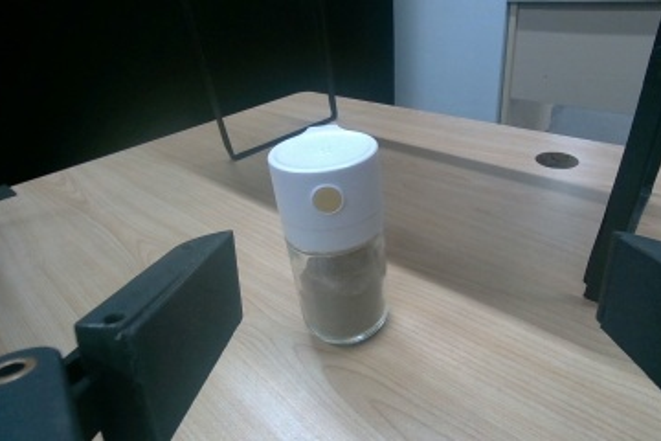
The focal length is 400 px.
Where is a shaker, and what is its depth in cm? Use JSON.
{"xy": [333, 243], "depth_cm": 26.5}
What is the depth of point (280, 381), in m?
0.30
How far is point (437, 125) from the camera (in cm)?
78.4
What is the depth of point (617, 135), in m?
1.99
